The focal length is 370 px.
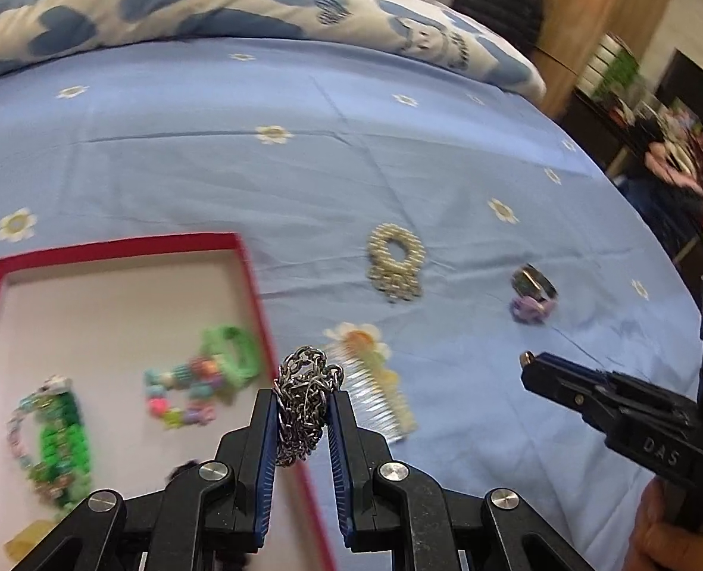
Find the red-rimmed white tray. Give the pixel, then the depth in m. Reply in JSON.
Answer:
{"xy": [247, 286], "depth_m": 0.265}

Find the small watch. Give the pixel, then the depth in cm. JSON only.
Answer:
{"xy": [533, 281], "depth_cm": 38.4}

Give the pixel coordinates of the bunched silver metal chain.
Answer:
(303, 402)

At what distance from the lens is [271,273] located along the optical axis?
0.300 metres

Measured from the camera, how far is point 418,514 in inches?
2.51

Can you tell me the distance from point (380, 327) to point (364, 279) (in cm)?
5.1

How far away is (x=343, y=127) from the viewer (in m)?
0.497

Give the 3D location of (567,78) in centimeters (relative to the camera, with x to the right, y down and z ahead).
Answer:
(136.1, -126.1, 170.0)

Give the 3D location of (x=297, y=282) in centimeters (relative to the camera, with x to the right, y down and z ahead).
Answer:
(-4.5, -0.3, 30.4)

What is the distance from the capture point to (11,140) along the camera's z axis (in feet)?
0.985

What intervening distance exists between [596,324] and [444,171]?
11.83 inches

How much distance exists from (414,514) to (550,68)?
2.543 meters

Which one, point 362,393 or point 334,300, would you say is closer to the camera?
point 362,393

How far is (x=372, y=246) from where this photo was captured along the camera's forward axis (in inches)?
13.73

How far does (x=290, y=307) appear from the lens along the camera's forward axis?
0.936ft

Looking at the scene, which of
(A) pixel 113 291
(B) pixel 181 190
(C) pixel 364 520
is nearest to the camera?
(C) pixel 364 520

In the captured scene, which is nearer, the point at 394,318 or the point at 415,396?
the point at 415,396

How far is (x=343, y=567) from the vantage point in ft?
0.556

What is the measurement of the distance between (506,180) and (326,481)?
551mm

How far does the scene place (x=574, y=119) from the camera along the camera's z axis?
5.893 feet
